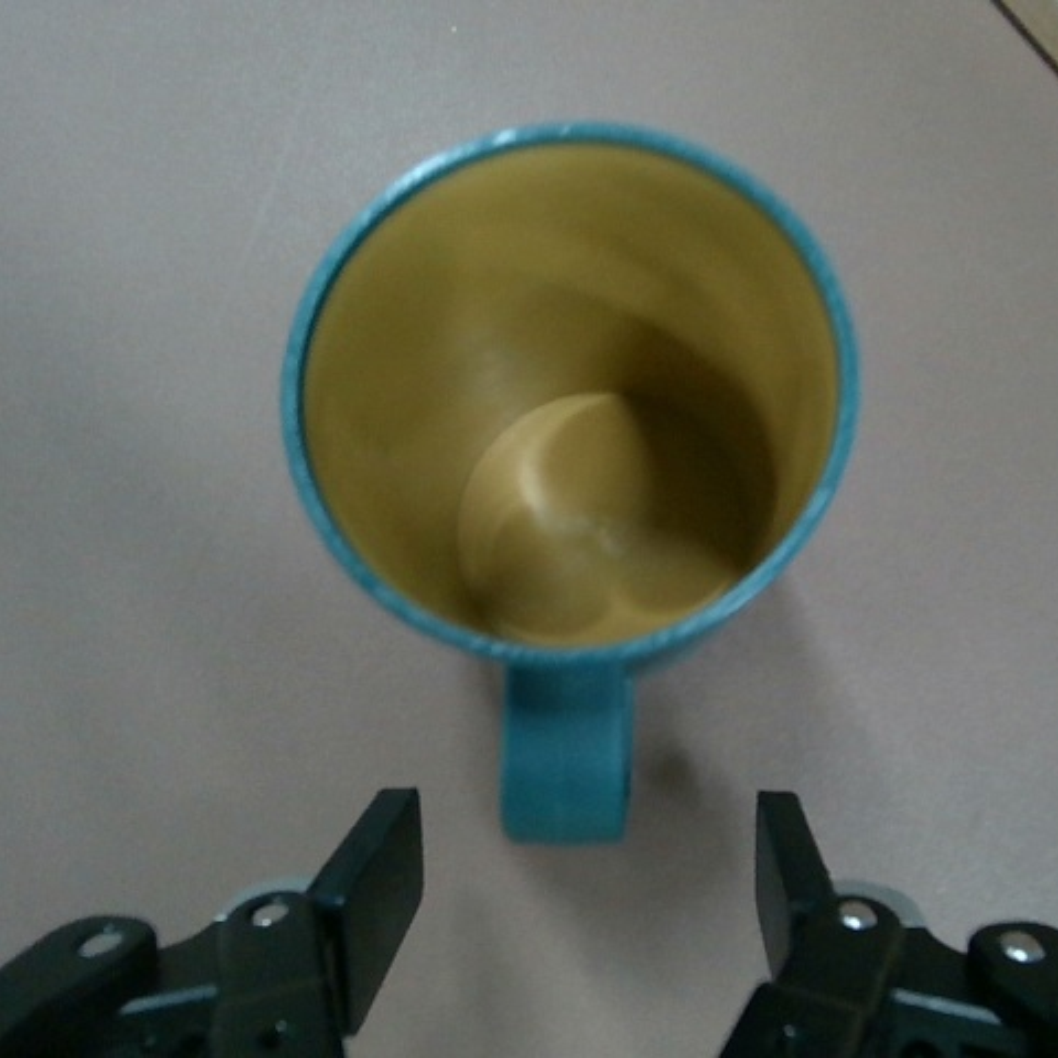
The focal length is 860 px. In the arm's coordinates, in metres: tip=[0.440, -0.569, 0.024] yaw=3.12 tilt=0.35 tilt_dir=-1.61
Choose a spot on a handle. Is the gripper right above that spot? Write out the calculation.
Handle: pixel (567, 748)
Where the gripper would land: (595, 845)
Error right in the image ≈ 0.002 m
Error up in the image ≈ 0.020 m
Image right, in the arm's axes = (cos(yaw), sin(yaw)) = (cos(3.12), sin(3.12)) = (-1.000, 0.022)
Image up, in the arm's axes = (-sin(yaw), cos(yaw)) = (-0.022, -1.000)
Move = error right × image right + error up × image up = 0.002 × (-1.000, 0.022) + 0.020 × (-0.022, -1.000) = (-0.002, -0.020) m
New position = tip + move = (0.440, -0.569) + (-0.002, -0.020) = (0.438, -0.589) m
Length of the move = √((-0.002)² + (-0.020)²) = 0.02010 m
Lined up (within 0.02 m)? 0.02010 ≥ 0.02, so no
